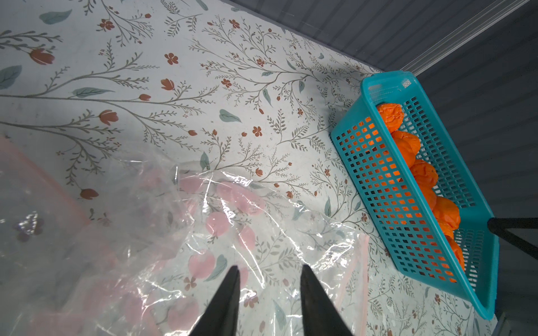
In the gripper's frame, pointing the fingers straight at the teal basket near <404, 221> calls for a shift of 21.0 cm to the right and 11.3 cm down.
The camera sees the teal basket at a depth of 29.3 cm.
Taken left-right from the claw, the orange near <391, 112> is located 26.4 cm to the right.
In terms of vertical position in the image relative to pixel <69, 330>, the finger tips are further up.
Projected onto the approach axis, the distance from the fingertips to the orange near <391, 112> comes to 35.1 cm.
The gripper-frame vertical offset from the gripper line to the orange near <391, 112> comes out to 0.3 cm up.
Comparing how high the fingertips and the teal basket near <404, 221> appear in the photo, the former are lower.
